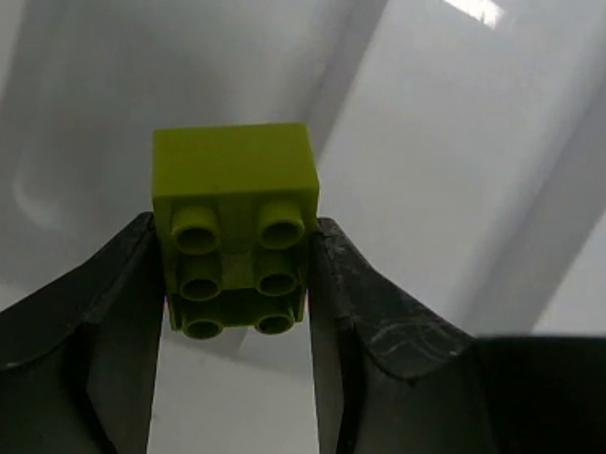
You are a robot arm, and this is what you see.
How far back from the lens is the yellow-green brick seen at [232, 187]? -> Looks like 122 millimeters.
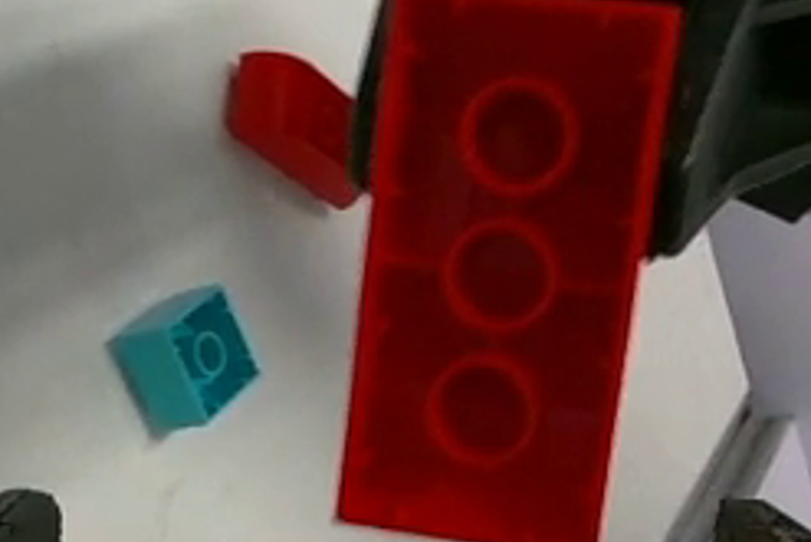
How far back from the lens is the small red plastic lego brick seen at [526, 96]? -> Looks like 145 millimeters.
